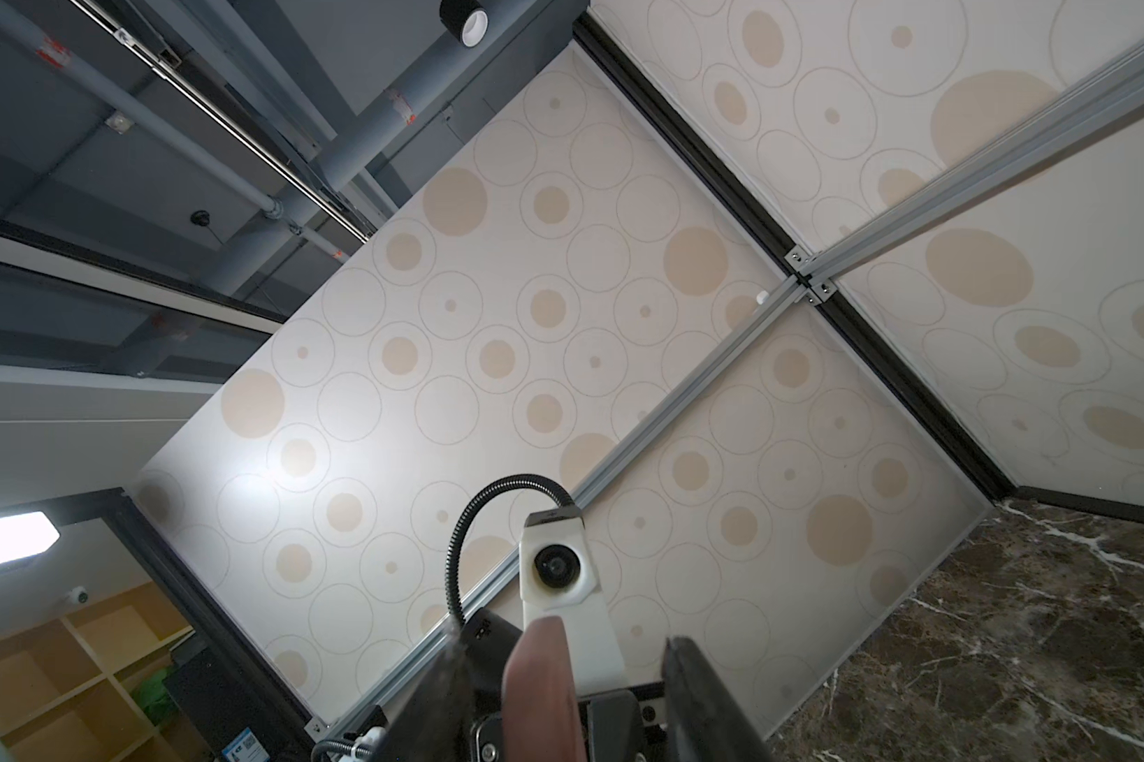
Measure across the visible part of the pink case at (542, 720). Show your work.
Physical size ≈ 1.5 cm
Opposite edges: (503, 726), (579, 716)
Apparent size = √((579 - 503)² + (726 - 716)²) = 77 px
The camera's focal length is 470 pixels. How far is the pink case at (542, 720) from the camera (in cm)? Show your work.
Depth = focal length · physical size / apparent size = 470 · 1.5 / 77 = 9.2 cm
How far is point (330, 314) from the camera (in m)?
0.765
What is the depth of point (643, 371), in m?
0.755
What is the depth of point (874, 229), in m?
0.546
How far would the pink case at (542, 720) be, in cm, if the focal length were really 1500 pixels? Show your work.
Depth = focal length · physical size / apparent size = 1500 · 1.5 / 77 = 29.2 cm
